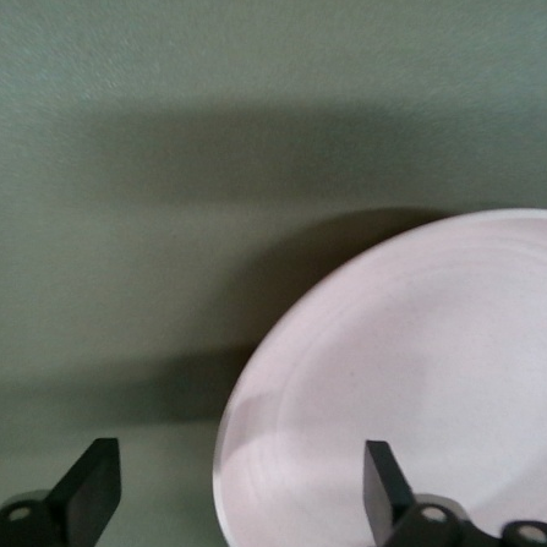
Input: How should I move — left/right, up/down — so the gripper aims at the pale pink plate at (449, 386) (cm)? Round it.
Output: Right 8 cm, up 2 cm.
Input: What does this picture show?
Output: A pale pinkish-white round dish sits on a plain grey-green surface, with two black gripper fingers visible at the bottom edge.
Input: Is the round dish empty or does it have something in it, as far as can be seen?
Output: The visible part of the dish is empty.
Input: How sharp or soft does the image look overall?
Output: The image looks somewhat soft and slightly grainy.
Input: Determine if the end effector, advanced 1.8 cm along its pointing direction, would still be short of the pale pink plate at (449, 386). Write 1 for yes and 0 for no.
Output: 1
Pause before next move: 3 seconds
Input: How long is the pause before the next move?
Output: 3 seconds
